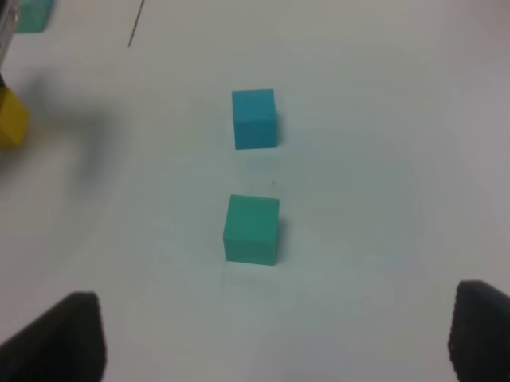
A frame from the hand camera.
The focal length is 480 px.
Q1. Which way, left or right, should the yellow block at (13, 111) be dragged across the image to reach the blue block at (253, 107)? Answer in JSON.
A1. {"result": "right"}

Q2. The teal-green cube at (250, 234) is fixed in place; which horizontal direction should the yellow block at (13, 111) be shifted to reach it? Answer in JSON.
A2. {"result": "right"}

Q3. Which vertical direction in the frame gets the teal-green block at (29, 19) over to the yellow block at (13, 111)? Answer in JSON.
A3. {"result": "down"}

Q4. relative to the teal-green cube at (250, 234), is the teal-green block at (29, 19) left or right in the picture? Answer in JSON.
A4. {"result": "left"}

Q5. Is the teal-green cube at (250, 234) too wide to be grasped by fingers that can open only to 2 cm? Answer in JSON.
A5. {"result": true}

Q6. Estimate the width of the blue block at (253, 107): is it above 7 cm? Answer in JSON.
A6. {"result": false}

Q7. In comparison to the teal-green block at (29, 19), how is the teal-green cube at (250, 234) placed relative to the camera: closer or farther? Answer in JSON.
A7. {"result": "closer"}

